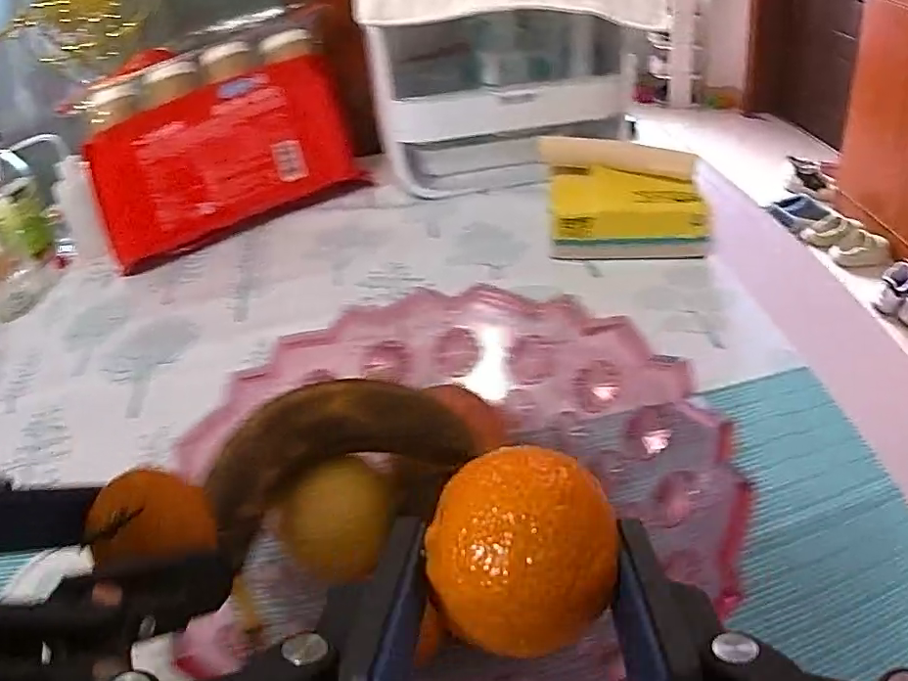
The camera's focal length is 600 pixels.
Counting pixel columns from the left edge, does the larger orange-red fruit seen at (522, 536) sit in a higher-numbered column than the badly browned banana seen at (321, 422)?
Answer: Yes
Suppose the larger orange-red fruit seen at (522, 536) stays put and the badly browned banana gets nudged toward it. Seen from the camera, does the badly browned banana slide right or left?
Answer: Right
